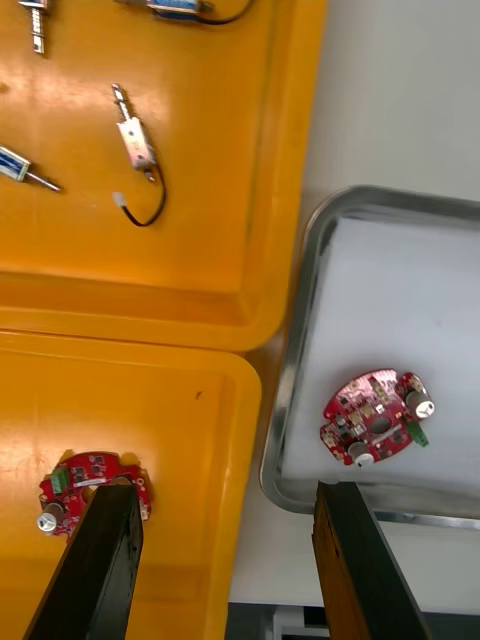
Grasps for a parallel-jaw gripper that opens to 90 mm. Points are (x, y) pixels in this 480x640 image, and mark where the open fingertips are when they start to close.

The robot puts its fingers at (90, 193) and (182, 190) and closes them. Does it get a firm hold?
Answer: No

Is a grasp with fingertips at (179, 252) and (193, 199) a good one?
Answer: No

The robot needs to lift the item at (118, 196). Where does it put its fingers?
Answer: [[128, 237], [143, 189]]

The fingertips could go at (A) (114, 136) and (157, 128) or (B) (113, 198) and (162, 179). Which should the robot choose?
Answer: A

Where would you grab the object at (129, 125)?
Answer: [[111, 145], [163, 127]]

